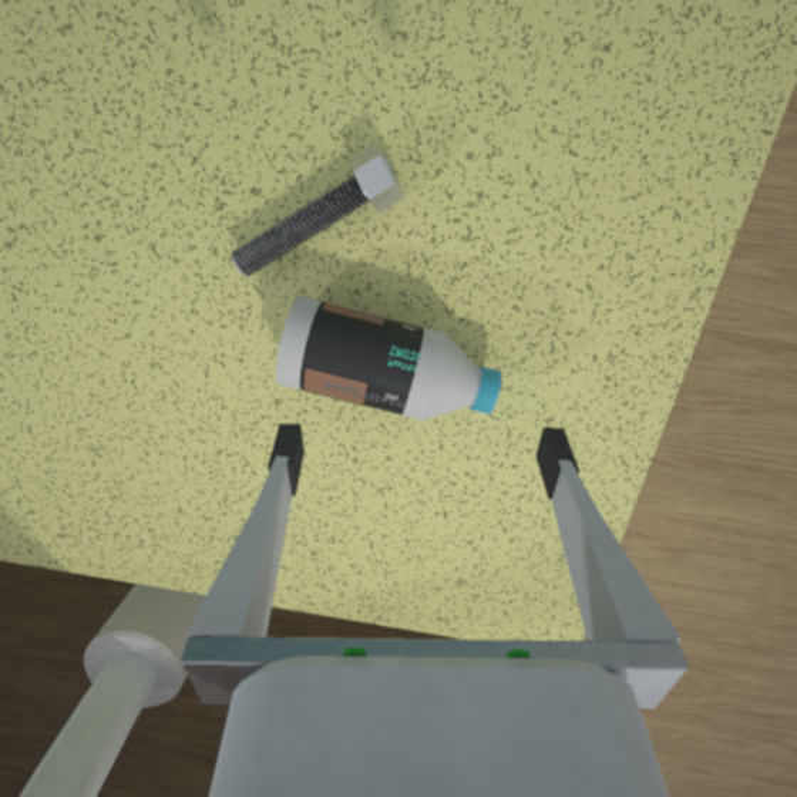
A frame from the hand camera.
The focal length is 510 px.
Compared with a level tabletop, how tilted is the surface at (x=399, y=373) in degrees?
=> 11°
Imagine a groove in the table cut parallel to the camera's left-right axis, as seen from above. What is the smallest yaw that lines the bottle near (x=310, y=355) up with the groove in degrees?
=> 14°
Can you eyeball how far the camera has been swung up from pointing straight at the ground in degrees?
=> 20°
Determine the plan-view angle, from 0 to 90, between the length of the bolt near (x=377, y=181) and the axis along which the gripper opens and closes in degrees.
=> 31°
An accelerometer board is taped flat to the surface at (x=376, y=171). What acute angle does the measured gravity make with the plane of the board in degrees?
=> 90°
